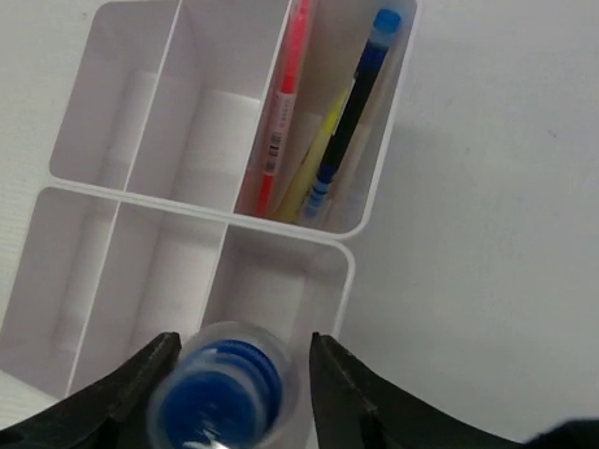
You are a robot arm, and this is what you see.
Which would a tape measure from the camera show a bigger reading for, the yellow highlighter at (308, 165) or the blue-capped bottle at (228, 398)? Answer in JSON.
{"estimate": "the yellow highlighter"}
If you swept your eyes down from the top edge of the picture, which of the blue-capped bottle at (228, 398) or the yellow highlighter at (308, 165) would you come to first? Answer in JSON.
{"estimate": "the yellow highlighter"}
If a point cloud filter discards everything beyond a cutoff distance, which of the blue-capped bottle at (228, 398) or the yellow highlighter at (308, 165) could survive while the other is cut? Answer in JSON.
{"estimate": "the blue-capped bottle"}
